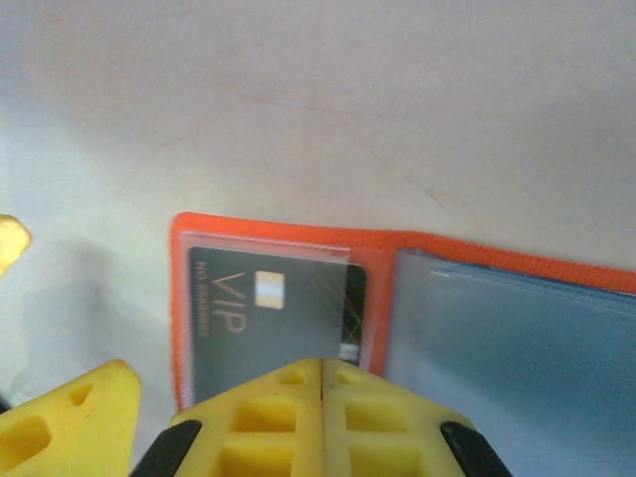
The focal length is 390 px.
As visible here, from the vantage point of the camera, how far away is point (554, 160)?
0.291 ft

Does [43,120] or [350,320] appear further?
[43,120]

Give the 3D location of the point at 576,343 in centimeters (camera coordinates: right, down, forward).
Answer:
(6.2, 2.5, 9.2)

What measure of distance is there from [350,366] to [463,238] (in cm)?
4.6

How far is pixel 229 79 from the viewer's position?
136mm

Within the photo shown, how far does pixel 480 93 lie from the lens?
9.4cm

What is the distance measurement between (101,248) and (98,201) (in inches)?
1.02

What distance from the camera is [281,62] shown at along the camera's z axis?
12.3 cm

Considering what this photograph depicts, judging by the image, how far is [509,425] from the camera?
0.339 ft

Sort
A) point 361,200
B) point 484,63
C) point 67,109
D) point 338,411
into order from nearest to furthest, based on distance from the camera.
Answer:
point 338,411
point 484,63
point 361,200
point 67,109

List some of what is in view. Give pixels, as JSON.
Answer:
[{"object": "black VIP credit card", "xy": [269, 318]}]

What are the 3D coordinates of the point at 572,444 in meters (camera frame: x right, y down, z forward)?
(0.063, 0.051, 0.096)

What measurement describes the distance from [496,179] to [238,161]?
8.6 cm

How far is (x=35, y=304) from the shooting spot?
0.882ft

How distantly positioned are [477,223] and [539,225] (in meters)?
0.014

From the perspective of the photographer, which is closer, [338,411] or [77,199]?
[338,411]

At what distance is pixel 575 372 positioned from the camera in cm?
9.3

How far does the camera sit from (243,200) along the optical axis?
14.3 cm
